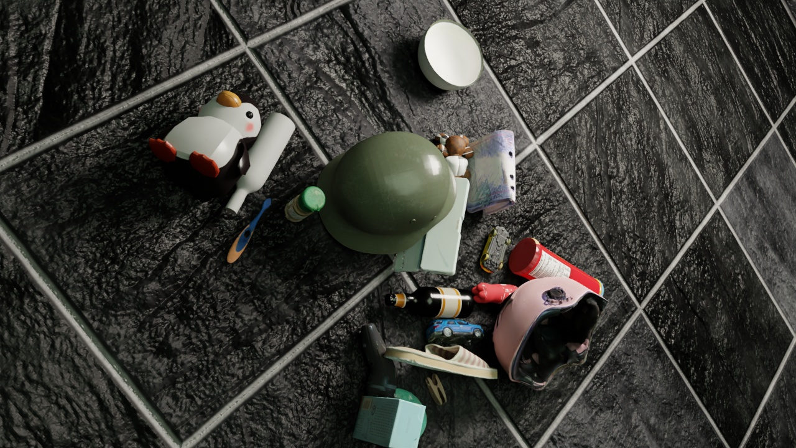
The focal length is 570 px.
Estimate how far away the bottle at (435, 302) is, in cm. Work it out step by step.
Edge pixels: (384, 299), (474, 303)
Real size across the line of sight ≈ 17.7 cm
Apparent size = √((474 - 384)² + (303 - 299)²) = 90 px
Distance = focal length · real size / apparent size = 570 · 17.7 / 90 = 112.1 cm
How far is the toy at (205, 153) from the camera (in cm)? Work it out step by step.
Edge pixels: (166, 173), (259, 112)
Real size across the line of sight ≈ 18.5 cm
Apparent size = √((259 - 166)² + (173 - 112)²) = 111 px
Distance = focal length · real size / apparent size = 570 · 18.5 / 111 = 95.0 cm
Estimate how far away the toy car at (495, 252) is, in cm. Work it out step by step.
Edge pixels: (503, 227), (487, 273)
Real size across the line of sight ≈ 10.4 cm
Apparent size = √((503 - 487)² + (273 - 227)²) = 49 px
Distance = focal length · real size / apparent size = 570 · 10.4 / 49 = 121.0 cm
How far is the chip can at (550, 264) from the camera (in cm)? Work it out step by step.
Edge pixels: (510, 252), (604, 290)
Real size across the line of sight ≈ 22.6 cm
Apparent size = √((604 - 510)² + (290 - 252)²) = 101 px
Distance = focal length · real size / apparent size = 570 · 22.6 / 101 = 127.5 cm
